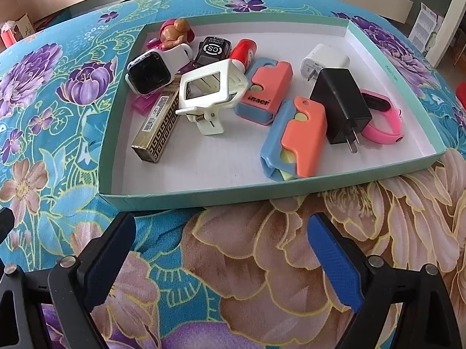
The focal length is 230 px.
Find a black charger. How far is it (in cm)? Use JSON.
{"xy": [340, 105], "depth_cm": 14.7}
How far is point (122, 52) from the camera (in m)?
0.264
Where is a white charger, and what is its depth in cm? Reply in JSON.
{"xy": [325, 61], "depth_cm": 19.0}
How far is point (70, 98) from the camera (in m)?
0.223
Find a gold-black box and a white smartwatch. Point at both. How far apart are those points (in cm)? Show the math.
Gold-black box: at (156, 129), depth ≈ 16.0 cm
White smartwatch: at (151, 74), depth ≈ 17.5 cm
Offset in the image plane ≈ 5.0 cm
Depth offset = 17.5 − 16.0 = 1.5 cm
Straight-line distance = √(offset in the image plane² + depth offset²) = √(5.0² + 1.5²) = 5.2 cm
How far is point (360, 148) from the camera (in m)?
0.166
